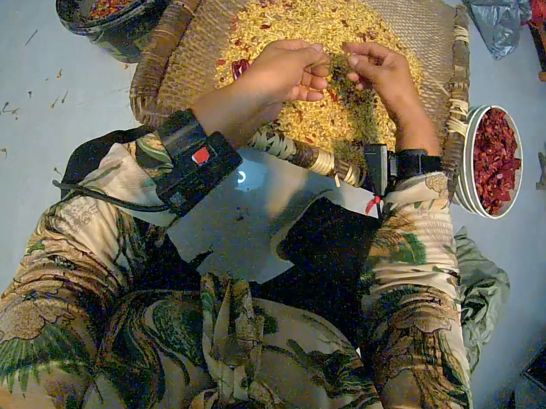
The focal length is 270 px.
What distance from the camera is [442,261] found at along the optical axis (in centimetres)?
25.8

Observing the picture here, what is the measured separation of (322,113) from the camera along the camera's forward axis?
0.449 meters

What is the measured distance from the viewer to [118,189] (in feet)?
0.656

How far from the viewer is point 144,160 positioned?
20.7 centimetres

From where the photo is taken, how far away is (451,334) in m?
0.197

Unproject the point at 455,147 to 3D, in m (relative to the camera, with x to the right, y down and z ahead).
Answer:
(0.346, -0.113, 0.417)

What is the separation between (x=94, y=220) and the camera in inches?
7.41

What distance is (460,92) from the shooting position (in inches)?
16.49

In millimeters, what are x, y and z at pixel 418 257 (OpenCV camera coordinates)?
(167, 61, 273)

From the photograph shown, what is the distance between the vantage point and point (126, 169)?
20.4 cm

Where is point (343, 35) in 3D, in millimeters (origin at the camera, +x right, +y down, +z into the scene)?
(126, -310, 407)

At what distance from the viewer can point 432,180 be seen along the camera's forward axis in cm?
27.6
